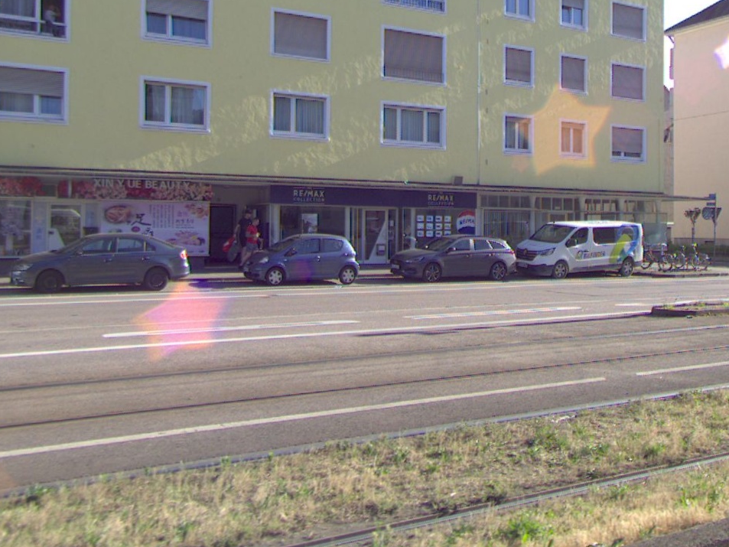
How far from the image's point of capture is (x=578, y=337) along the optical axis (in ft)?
32.1

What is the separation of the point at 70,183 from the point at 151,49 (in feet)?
16.2

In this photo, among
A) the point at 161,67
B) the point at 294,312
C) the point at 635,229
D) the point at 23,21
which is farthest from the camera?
the point at 635,229

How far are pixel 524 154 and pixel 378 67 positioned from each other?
7607 millimetres

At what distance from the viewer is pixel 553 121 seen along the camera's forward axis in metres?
32.2

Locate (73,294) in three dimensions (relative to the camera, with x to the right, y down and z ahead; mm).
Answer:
(-6901, 465, 18523)

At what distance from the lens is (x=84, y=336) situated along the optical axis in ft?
35.0

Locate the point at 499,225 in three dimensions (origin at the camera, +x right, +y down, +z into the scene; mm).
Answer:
(6362, -2169, 35123)

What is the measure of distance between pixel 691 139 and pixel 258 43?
36506 mm

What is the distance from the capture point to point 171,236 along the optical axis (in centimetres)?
2525

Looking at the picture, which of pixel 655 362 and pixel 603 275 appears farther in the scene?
pixel 603 275

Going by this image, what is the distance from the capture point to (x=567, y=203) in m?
39.9

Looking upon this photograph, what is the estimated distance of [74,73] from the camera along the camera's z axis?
77.7 feet

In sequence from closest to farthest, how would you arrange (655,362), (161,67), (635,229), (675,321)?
(655,362) → (675,321) → (161,67) → (635,229)

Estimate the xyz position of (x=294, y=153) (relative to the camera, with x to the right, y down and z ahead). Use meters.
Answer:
(-2.47, -4.16, 27.05)

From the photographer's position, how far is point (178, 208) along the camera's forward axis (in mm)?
25321

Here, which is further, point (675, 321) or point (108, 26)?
point (108, 26)

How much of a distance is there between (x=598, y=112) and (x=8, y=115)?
23898 millimetres

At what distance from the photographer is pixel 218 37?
84.0 ft

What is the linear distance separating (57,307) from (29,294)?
13.8 ft

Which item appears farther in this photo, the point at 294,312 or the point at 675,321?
the point at 294,312

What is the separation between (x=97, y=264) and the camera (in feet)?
65.4

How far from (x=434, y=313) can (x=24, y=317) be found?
715 centimetres
